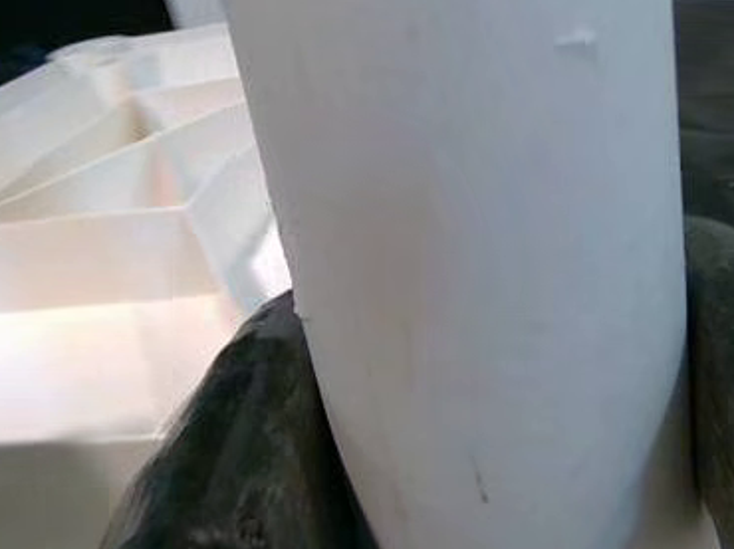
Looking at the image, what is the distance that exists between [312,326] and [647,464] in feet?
0.10

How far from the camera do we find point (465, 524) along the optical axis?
0.232 feet

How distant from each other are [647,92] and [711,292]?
1.9 centimetres

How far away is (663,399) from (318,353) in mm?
29

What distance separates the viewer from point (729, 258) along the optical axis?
68 mm

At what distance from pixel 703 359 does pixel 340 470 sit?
33mm

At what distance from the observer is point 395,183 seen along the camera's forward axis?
0.06m

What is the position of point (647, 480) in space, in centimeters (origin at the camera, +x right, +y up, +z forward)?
(2.4, -1.8, 7.0)

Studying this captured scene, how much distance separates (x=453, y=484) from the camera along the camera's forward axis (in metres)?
0.07

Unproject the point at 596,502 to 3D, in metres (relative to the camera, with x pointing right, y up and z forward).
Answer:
(0.020, -0.019, 0.069)

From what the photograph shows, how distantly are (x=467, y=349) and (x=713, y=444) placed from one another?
0.02 m

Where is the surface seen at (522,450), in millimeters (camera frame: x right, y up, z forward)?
(13, -14, 66)

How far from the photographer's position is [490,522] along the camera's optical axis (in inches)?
2.77

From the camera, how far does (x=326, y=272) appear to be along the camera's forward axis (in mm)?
64

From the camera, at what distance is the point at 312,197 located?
2.41 inches

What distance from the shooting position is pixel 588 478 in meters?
0.07

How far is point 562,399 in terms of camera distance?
0.211ft
